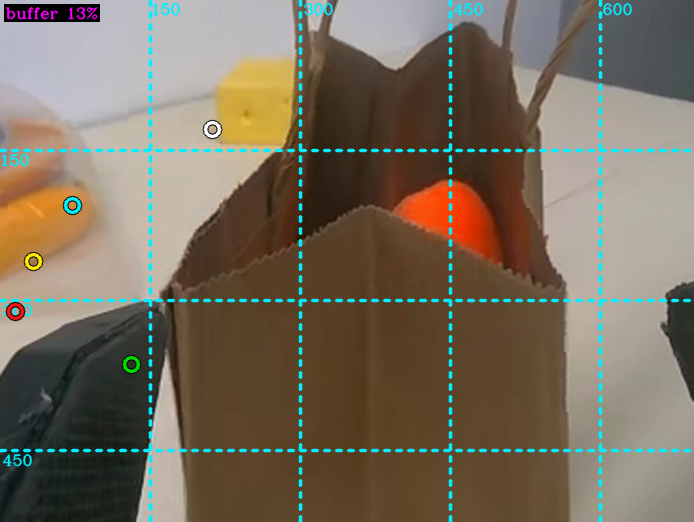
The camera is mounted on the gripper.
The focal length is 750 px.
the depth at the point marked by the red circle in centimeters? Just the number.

39.7

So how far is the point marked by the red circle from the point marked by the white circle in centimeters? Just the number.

30.3

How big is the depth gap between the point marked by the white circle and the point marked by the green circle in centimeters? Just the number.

57.1

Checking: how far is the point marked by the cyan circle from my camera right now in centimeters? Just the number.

44.9

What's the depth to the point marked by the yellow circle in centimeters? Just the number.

43.4

